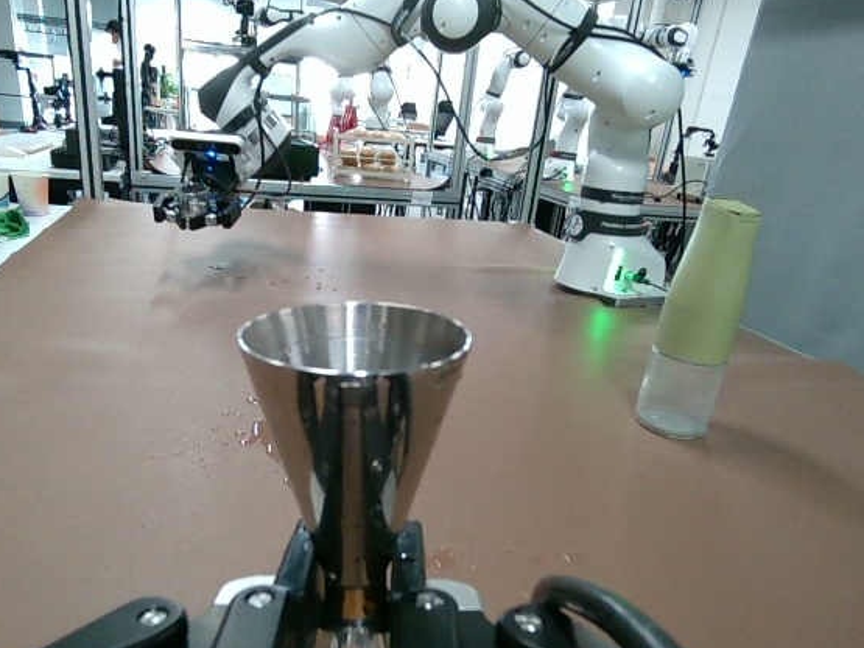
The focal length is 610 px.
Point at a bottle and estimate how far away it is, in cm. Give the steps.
Position in the image: (704, 306)
Endpoints: (668, 434), (731, 201)
Apparent span = √((731 − 668)² + (434 − 201)²) = 241 px
Actual span ≈ 23.4 cm
Distance from the camera = focal length × actual span ÷ apparent span = 610 × 23.4 ÷ 241 = 59.2 cm
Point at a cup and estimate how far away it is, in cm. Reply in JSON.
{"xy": [28, 184], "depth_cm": 131.2}
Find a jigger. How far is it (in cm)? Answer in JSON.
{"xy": [354, 379], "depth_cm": 10.9}
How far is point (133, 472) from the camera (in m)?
0.474
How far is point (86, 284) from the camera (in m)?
0.894
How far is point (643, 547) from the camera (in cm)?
45.0
